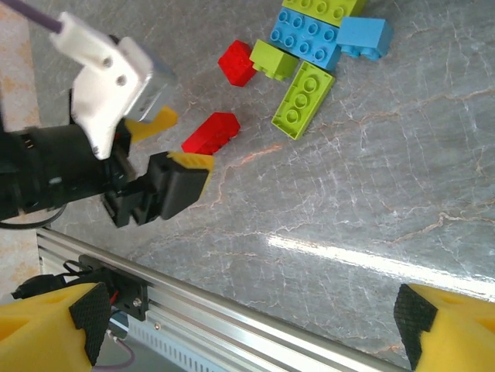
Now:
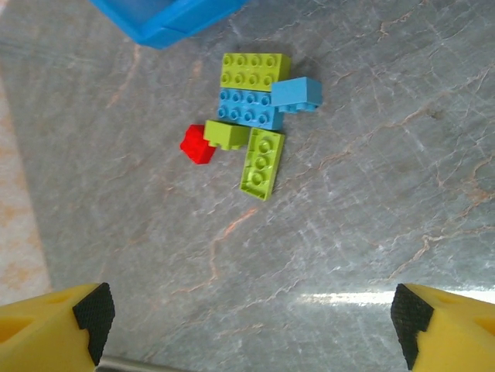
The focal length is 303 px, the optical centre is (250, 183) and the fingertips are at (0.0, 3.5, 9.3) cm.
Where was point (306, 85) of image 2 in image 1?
[381, 30]
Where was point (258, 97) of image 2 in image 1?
[322, 29]
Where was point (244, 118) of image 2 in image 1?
[299, 48]
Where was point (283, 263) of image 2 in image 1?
[293, 204]
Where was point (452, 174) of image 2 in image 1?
[494, 163]
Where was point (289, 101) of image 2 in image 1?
[357, 42]
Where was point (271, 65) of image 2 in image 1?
out of view
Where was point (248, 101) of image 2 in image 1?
[310, 30]
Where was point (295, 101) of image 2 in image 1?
[362, 44]
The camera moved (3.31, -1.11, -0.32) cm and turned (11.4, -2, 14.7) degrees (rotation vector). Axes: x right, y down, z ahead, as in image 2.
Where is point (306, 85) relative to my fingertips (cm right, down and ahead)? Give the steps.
In image 1: (381, 30)
Lens distortion: small
With the camera's turn undone = (381, 30) rotated by (-11.4, 2, -14.7) degrees = (349, 71)
Shift in x = 349 - 306 = 43 px
Pixels from centre = 349 - 250 = 99 px
Depth = (focal length * move right - pixels from centre * move ahead) / shift = (303 * 3.31 - 99 * (-0.32)) / 43 = (1002.93 - (-31.68)) / 43 = 1034.61 / 43 = 24.1 cm
Right of the camera = (x - centre x) * depth / focal length = (306 - 250) * 24.1 / 303 = 4.5 cm
Down from the camera = (y - centre y) * depth / focal length = (85 - 183) * 24.1 / 303 = -7.8 cm
Offset = (right, down, depth) - fingertips = (4.5, -7.8, 24.1) - (0.0, 3.5, 9.3) = (4.5, -11.3, 14.8) cm
If I closed now, would that point be between the fingertips? no
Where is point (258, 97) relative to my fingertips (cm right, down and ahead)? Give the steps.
In image 1: (322, 29)
Lens distortion: small
With the camera's turn undone = (322, 29) rotated by (-11.4, 2, -14.7) degrees = (296, 84)
Shift in x = 296 - 258 = 38 px
Pixels from centre = 296 - 250 = 46 px
Depth = (focal length * move right - pixels from centre * move ahead) / shift = (303 * 3.31 - 46 * (-0.32)) / 38 = (1002.93 - (-14.72)) / 38 = 1017.65 / 38 = 26.8 cm
Right of the camera = (x - centre x) * depth / focal length = (258 - 250) * 26.8 / 303 = 0.7 cm
Down from the camera = (y - centre y) * depth / focal length = (97 - 183) * 26.8 / 303 = -7.6 cm
Offset = (right, down, depth) - fingertips = (0.7, -7.6, 26.8) - (0.0, 3.5, 9.3) = (0.7, -11.1, 17.5) cm
If I closed now, would that point be between the fingertips? no
